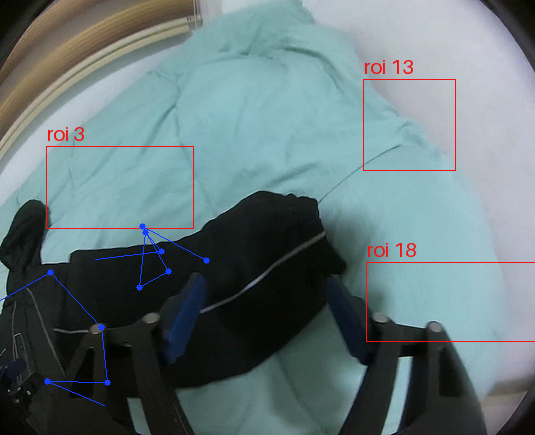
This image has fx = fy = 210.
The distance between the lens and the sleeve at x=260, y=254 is 18.6 cm.
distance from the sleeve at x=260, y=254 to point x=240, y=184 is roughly 9.3 cm
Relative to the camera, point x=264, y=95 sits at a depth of 24.1 cm.
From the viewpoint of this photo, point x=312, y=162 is 20.2 cm away.
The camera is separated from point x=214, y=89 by 27.6 cm.
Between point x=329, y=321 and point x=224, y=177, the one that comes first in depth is point x=329, y=321.
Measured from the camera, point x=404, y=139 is 18.3 cm away.
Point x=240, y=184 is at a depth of 23.8 cm.
